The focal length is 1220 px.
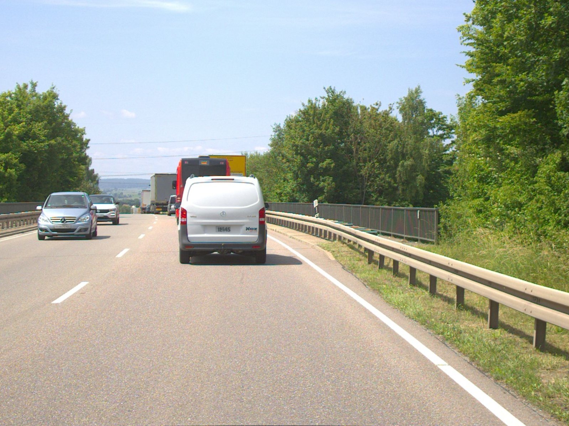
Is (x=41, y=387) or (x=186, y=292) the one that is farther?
(x=186, y=292)

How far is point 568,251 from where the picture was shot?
799 inches

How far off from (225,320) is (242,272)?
8.62 metres

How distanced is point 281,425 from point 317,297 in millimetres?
9943

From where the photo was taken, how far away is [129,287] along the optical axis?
760 inches

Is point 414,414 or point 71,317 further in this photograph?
point 71,317

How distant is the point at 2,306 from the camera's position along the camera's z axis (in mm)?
16233

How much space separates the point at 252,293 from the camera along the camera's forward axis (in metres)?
18.6

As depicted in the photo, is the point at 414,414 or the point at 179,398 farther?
the point at 179,398

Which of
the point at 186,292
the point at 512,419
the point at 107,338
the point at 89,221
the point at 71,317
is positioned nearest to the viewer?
the point at 512,419

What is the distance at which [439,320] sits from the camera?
14034 millimetres

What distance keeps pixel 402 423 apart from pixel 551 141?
1933cm

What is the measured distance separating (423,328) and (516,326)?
1.14 metres

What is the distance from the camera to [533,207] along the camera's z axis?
1078 inches

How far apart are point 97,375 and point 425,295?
856 centimetres

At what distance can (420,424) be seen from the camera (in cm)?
789

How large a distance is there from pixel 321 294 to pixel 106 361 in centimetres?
773

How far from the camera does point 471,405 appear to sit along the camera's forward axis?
8.92 m

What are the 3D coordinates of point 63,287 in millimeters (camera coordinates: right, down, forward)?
(-3529, 1187, 19400)

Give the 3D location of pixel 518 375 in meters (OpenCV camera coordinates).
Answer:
(1.89, 1.30, 9.87)

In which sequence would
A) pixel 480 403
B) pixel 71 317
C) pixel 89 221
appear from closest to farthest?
pixel 480 403 < pixel 71 317 < pixel 89 221

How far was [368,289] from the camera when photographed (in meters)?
19.2

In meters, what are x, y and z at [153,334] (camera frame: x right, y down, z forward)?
(-1.41, 1.30, 13.11)
